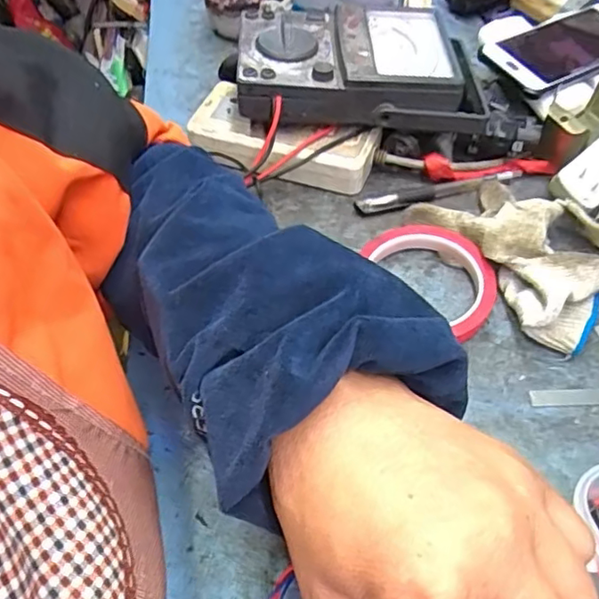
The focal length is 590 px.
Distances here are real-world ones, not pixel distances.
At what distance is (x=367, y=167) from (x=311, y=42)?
0.341 ft

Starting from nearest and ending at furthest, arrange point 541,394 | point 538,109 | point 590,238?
point 541,394
point 590,238
point 538,109

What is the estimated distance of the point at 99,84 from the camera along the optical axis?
0.322 m

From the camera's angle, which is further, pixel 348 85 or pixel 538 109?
pixel 538 109

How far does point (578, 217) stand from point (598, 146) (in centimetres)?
5.3

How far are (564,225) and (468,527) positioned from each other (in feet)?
1.106

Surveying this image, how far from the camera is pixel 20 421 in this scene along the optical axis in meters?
0.210

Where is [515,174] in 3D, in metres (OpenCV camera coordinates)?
(0.177, -0.101, 0.482)

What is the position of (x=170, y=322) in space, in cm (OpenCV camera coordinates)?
(-5.4, 1.0, 24.8)

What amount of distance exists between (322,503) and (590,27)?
0.597 meters

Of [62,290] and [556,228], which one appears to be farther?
[556,228]

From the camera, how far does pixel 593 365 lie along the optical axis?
370 millimetres

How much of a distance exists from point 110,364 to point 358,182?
0.256 m

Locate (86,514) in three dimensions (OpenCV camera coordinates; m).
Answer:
(-0.078, 0.080, 0.214)

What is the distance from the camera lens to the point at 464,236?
423 millimetres

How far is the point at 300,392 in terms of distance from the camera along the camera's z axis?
0.199 meters

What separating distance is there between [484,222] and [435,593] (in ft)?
1.007

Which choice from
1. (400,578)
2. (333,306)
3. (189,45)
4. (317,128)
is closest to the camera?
(400,578)

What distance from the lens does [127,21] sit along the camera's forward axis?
82.1 cm

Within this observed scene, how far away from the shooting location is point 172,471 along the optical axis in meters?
0.338

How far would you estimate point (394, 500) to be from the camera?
180 mm

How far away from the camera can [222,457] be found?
0.703 feet
